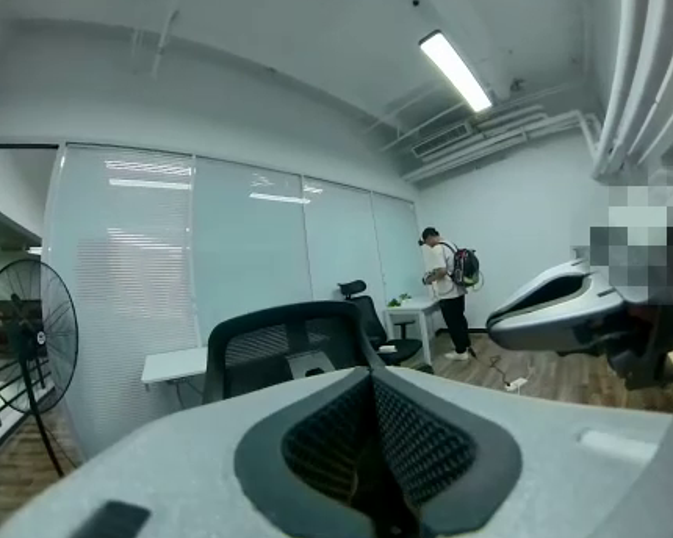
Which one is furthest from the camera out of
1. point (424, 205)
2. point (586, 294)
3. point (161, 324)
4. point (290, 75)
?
point (424, 205)

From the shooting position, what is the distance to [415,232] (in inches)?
137.83

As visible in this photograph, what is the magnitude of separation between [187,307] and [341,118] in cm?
277.4

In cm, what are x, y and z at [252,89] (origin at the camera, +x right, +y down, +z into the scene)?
(-92.5, -183.7, 205.8)

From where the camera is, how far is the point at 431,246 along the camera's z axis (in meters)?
2.664

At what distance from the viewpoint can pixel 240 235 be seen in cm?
198.4

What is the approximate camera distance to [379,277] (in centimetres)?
294.4

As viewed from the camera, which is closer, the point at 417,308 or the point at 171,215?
the point at 171,215

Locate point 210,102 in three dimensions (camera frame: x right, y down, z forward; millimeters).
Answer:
(-1215, -1512, 1811)

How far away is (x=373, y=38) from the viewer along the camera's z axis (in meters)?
1.572

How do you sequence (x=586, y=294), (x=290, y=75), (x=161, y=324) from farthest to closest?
(x=290, y=75) → (x=161, y=324) → (x=586, y=294)

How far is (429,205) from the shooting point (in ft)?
11.302

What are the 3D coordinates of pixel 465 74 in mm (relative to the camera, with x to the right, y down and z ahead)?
(1028, -1635, 1421)

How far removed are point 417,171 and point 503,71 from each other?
173.7 centimetres

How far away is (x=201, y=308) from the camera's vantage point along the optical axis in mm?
1749

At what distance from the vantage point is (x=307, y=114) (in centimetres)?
244.6

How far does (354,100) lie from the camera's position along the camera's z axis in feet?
7.835

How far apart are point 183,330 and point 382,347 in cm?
164.4

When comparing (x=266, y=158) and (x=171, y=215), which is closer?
(x=171, y=215)

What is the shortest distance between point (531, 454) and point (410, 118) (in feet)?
11.253

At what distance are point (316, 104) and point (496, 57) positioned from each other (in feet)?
6.894

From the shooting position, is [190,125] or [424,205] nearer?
[190,125]

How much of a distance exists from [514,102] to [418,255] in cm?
249.4
